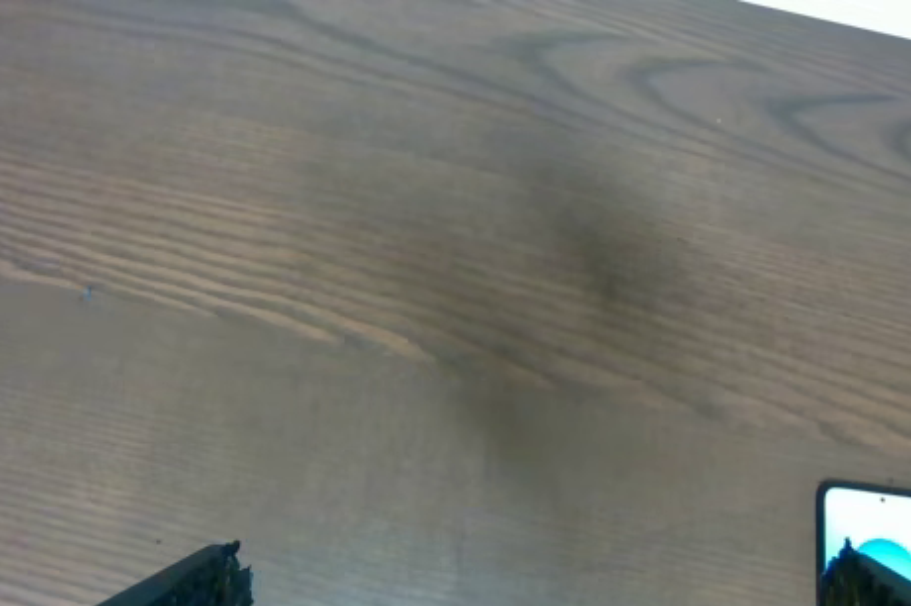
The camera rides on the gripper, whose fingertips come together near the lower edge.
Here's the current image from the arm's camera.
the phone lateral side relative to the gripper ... right
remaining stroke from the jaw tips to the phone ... 228 millimeters
